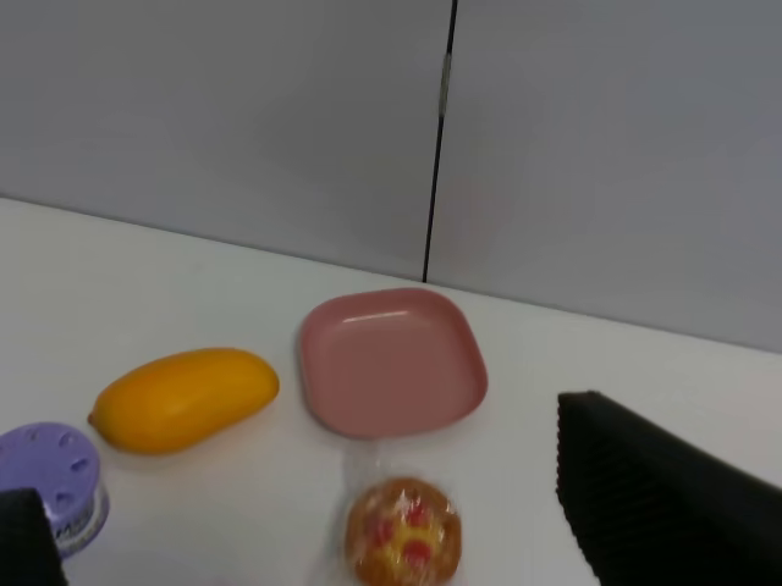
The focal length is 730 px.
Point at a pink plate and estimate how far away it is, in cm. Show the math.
Pixel: (392, 363)
Edge pixels: (303, 375), (478, 350)
Apparent span = √((478 − 303)² + (375 − 350)²) = 177 px
Physical span ≈ 13.1 cm
Depth = focal length × physical span ÷ apparent span = 730 × 13.1 ÷ 177 = 54.0 cm
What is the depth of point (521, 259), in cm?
59.3
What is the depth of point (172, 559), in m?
0.45
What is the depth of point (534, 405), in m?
0.52
